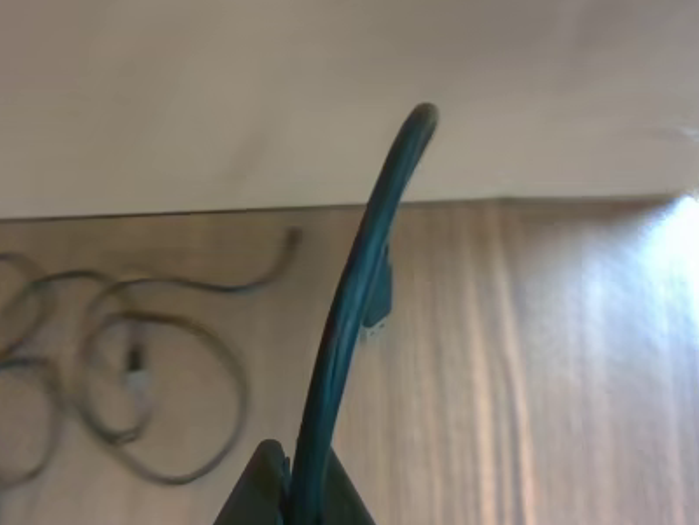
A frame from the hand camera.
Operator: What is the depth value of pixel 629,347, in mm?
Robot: Its depth is about 454 millimetres.
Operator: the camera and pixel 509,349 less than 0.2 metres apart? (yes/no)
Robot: no
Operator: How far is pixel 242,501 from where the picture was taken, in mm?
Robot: It's 69 millimetres away.
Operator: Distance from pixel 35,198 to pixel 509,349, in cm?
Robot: Just about 42.3 centimetres.
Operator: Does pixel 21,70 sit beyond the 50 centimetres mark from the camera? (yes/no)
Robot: no
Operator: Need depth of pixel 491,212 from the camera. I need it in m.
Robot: 0.489 metres or so.
